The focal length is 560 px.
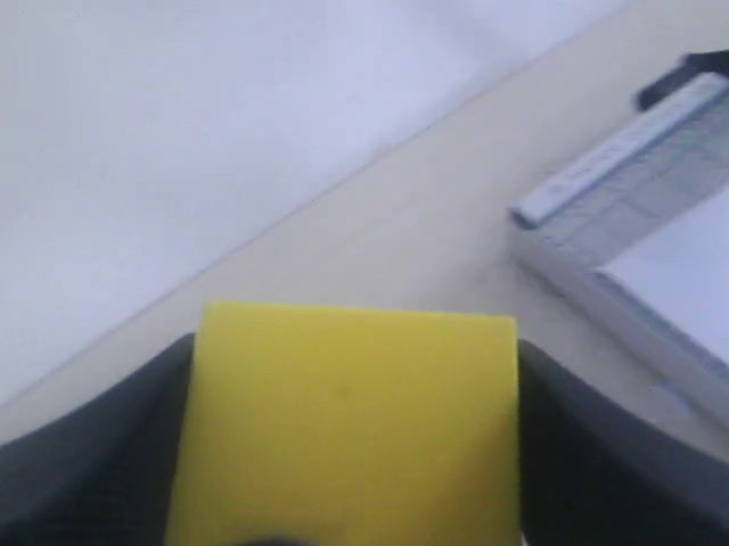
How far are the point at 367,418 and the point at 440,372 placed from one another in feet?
0.05

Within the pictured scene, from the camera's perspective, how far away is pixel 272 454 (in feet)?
0.32

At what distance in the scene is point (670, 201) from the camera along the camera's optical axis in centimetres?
33.8

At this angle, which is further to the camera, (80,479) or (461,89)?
(461,89)

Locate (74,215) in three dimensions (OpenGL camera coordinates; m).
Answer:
(-0.181, 0.020, -0.356)

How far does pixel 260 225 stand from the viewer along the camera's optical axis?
1.483ft

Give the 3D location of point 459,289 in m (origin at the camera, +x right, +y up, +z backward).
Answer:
(0.065, -0.028, -0.377)

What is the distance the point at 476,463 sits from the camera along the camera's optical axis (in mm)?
100

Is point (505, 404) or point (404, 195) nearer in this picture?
point (505, 404)

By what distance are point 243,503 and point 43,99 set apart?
0.945 feet

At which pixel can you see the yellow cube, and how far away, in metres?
(354, 422), 0.101 metres

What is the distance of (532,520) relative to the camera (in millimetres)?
97

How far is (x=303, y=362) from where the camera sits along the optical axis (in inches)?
4.10

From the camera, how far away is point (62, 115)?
0.32 m

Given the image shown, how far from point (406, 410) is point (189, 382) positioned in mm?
40

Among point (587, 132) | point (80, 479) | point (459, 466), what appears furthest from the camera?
point (587, 132)

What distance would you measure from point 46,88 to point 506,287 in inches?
11.55

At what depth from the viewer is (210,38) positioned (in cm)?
33.8
